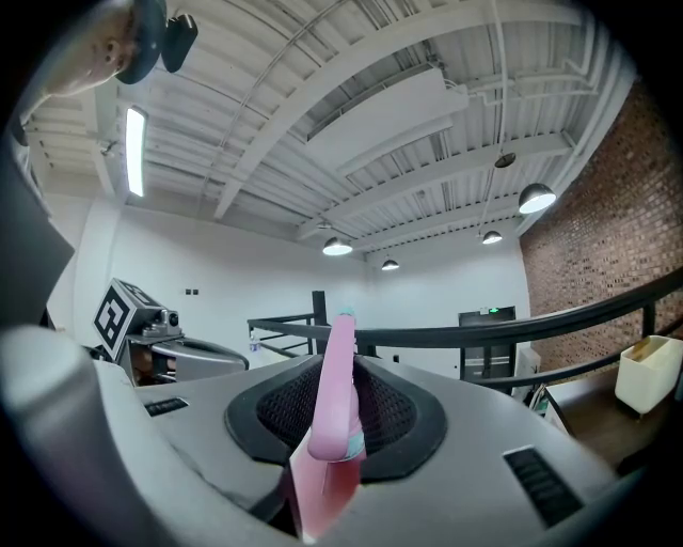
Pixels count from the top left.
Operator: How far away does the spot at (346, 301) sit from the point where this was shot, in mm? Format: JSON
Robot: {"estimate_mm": 5408}
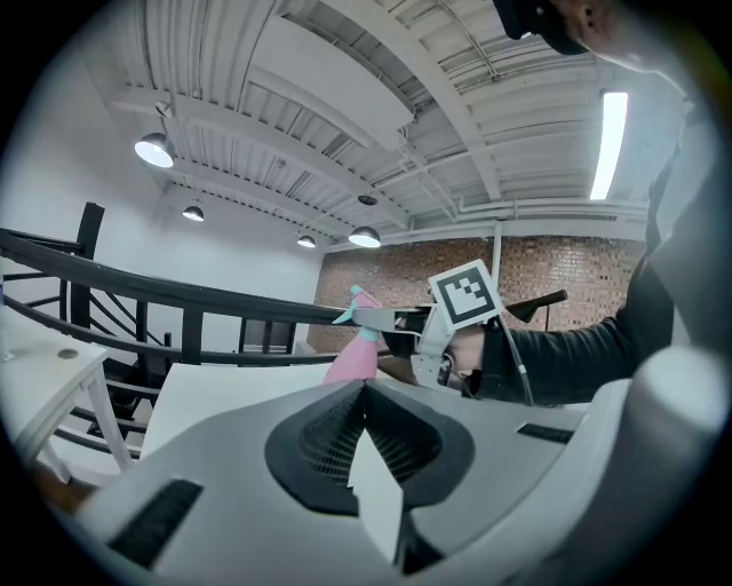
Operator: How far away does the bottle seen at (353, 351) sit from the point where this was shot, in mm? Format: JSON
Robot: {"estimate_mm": 268}
